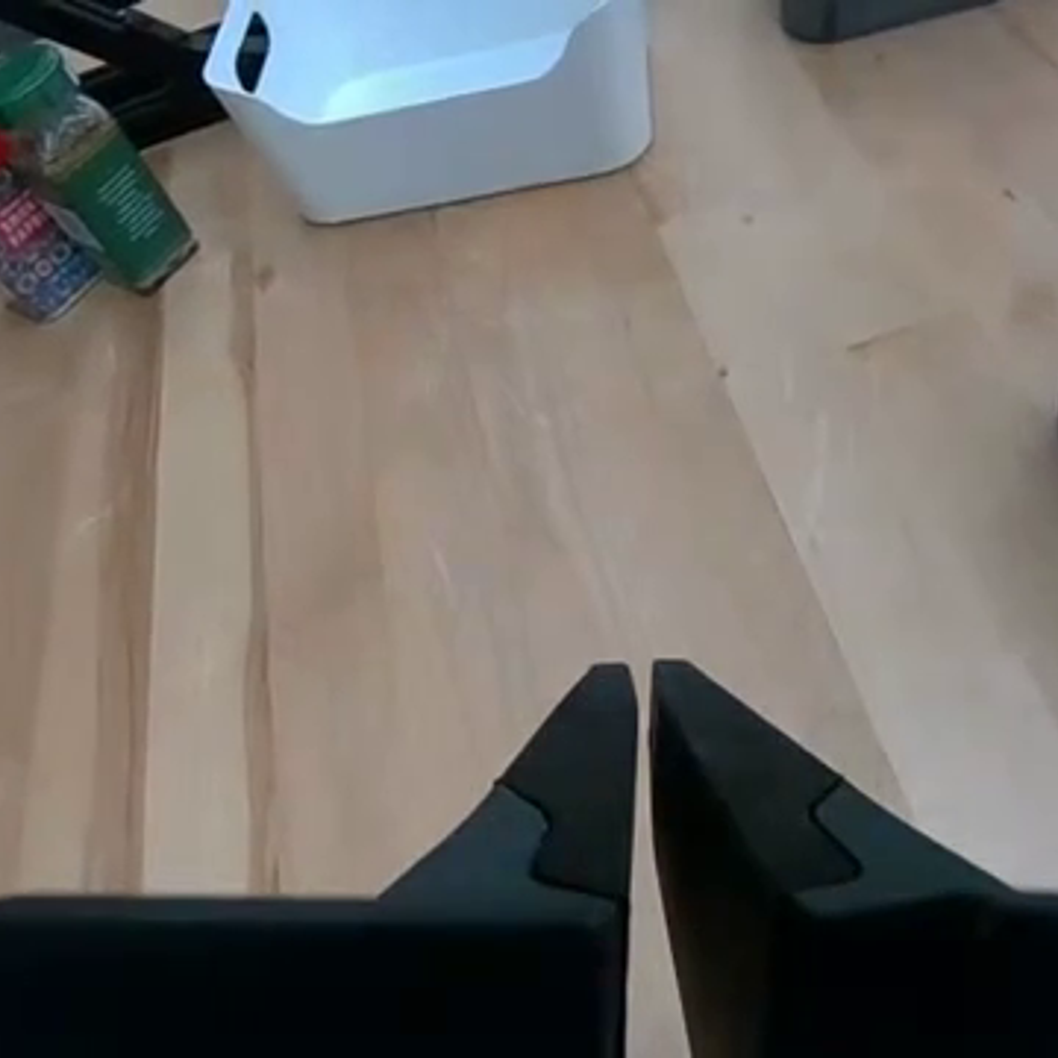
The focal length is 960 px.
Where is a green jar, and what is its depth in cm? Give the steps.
Location: (74, 151)
Edge pixels: (44, 198), (125, 135)
Apparent size = sqrt((125 - 44)^2 + (198 - 135)^2) = 103 px
Actual size: about 4.6 cm
Distance = focal length * actual size / apparent size = 960 * 4.6 / 103 = 42.9 cm
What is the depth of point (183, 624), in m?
0.359
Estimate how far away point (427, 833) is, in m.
0.292
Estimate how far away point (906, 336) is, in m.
0.351
